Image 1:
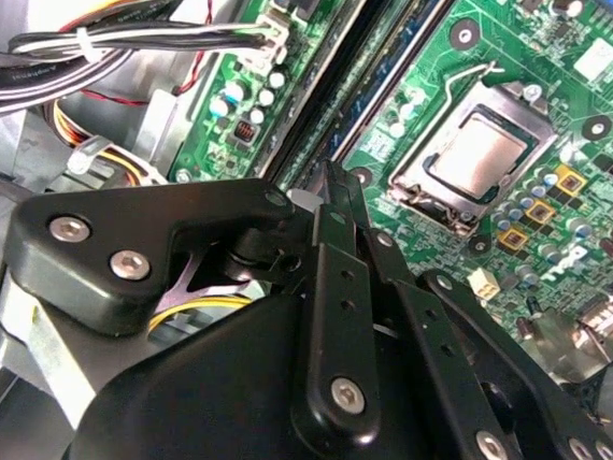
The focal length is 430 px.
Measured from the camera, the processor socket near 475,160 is 0.190 metres away.
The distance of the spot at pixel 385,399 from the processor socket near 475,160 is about 0.141 metres.
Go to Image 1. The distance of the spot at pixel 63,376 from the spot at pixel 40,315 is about 0.011 metres.
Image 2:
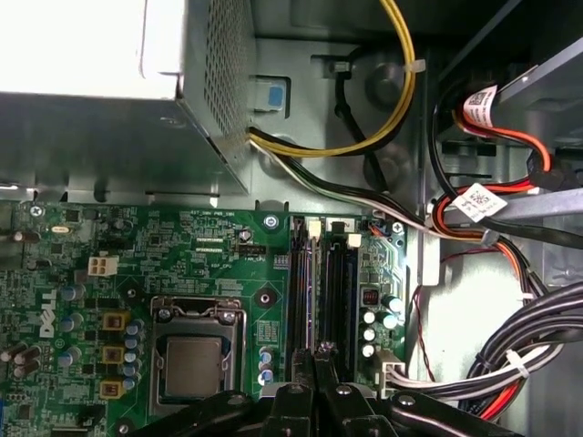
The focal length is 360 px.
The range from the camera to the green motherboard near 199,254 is 0.205 metres.
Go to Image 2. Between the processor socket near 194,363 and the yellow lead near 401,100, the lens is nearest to the yellow lead.
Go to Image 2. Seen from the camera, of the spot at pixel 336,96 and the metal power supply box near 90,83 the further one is the spot at pixel 336,96.
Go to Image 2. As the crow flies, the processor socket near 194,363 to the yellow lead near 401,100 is 0.169 metres.
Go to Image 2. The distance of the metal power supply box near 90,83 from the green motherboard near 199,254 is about 0.147 metres.
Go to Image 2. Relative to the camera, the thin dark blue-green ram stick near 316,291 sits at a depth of 0.201 metres.
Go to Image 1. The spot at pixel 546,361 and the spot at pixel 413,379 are 0.193 metres apart.
